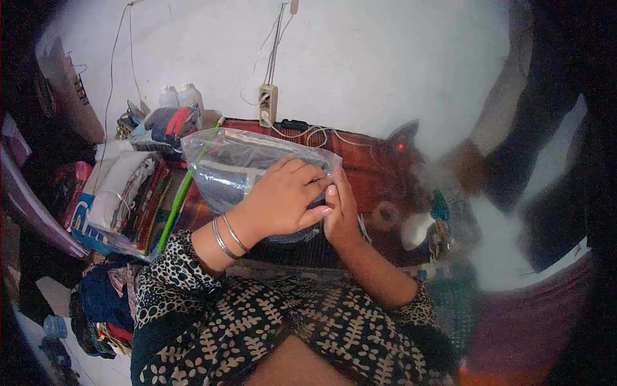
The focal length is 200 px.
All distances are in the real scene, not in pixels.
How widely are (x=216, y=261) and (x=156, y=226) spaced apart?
0.437 meters

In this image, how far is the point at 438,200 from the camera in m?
0.558

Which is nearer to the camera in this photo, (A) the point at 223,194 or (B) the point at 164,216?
(A) the point at 223,194

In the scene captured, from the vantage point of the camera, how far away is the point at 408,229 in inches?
21.89

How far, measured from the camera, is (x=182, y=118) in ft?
1.843

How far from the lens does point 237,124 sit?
82.3 cm

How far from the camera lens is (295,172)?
0.889ft

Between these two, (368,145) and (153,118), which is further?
(368,145)

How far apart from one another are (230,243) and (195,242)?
58 mm

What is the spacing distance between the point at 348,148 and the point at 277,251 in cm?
51.9

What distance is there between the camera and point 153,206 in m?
0.499

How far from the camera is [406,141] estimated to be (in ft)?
2.387

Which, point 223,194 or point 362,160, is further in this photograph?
point 362,160

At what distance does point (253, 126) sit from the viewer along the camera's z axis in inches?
31.86

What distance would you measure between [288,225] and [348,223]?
9.8 cm

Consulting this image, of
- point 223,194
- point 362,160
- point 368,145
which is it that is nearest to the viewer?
point 223,194

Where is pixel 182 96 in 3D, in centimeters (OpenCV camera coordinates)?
(-49.5, -45.1, 65.8)

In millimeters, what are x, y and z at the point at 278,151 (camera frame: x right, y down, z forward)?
(-32, -86, 336)

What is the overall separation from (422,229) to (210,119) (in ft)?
3.105

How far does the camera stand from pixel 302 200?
266 millimetres

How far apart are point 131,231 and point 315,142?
0.751m

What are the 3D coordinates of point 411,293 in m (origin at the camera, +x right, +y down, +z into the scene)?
(0.211, 0.170, 0.292)

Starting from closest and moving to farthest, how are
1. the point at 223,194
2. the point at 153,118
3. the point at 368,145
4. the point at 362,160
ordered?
the point at 223,194 → the point at 153,118 → the point at 362,160 → the point at 368,145
